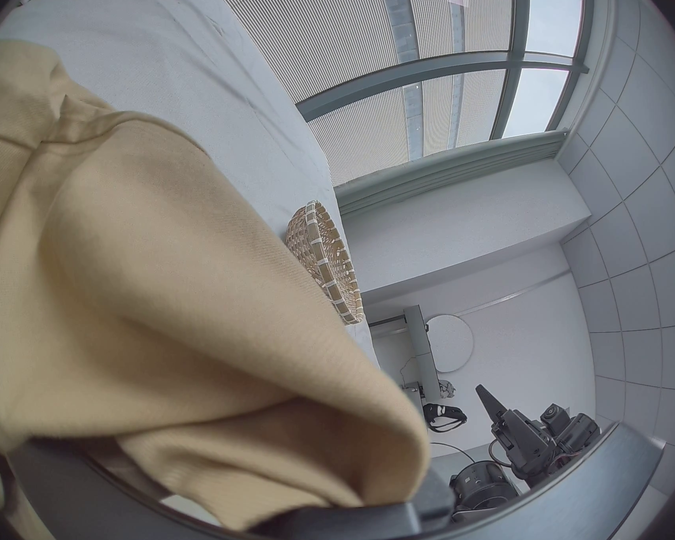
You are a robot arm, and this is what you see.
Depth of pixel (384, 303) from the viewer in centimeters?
approx. 246 cm
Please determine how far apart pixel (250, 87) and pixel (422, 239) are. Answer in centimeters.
approx. 172 cm
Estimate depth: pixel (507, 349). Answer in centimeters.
approx. 190 cm
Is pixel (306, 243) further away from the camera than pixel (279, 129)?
no
